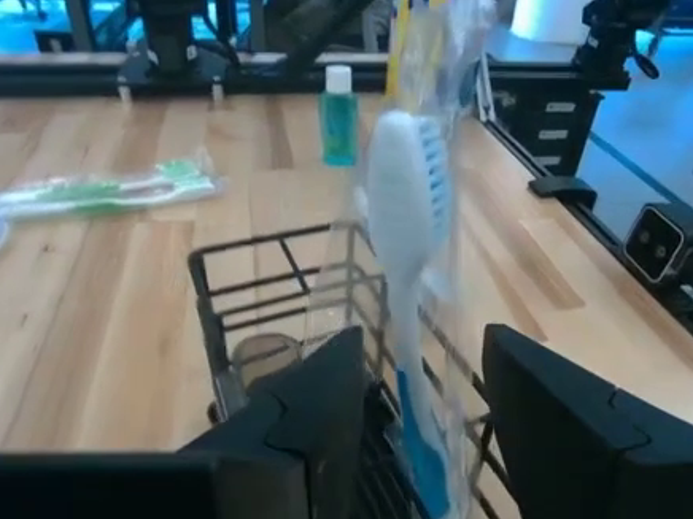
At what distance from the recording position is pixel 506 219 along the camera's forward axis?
43.0 centimetres

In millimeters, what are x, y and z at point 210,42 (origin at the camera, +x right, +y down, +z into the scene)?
(-171, -275, 659)

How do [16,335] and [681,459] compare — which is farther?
[16,335]

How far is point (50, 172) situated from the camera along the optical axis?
1.563 feet

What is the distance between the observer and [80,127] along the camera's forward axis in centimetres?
55.8

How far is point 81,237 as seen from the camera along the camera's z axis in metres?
0.396

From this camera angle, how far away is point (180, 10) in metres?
0.592

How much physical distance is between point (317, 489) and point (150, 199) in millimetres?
410

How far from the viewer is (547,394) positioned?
0.073 m

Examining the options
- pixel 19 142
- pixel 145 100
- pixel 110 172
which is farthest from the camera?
pixel 145 100

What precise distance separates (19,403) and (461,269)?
278 mm

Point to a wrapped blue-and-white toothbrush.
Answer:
(410,267)

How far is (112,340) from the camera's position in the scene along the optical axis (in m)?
0.310

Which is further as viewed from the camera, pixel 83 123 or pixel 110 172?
pixel 83 123

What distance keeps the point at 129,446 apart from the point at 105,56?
657 millimetres

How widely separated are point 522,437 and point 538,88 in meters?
0.724

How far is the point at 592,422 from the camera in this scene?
0.205 feet

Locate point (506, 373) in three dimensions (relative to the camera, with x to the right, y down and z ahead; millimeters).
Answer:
(28, 20, 89)
